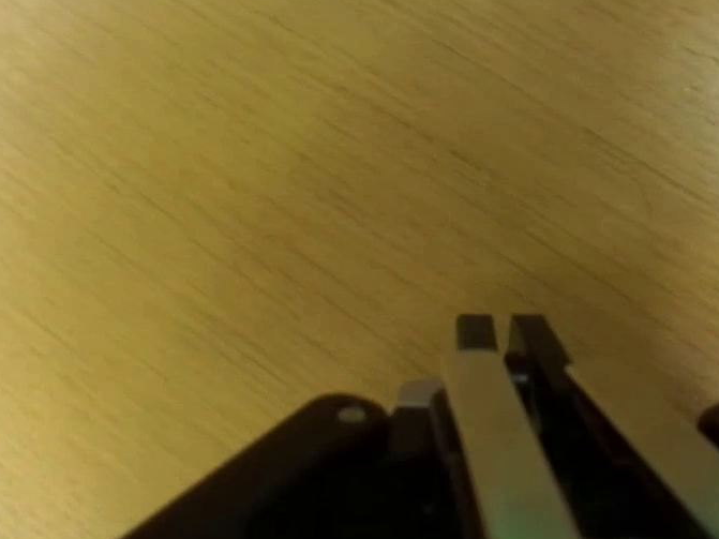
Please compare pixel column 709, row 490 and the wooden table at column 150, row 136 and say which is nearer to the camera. pixel column 709, row 490
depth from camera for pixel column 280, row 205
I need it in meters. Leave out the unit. 0.253
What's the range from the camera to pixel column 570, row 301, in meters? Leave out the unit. 0.233
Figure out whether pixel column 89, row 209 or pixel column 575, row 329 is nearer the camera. pixel column 575, row 329
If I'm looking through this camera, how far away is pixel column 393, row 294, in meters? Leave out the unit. 0.245
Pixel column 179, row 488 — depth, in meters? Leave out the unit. 0.262
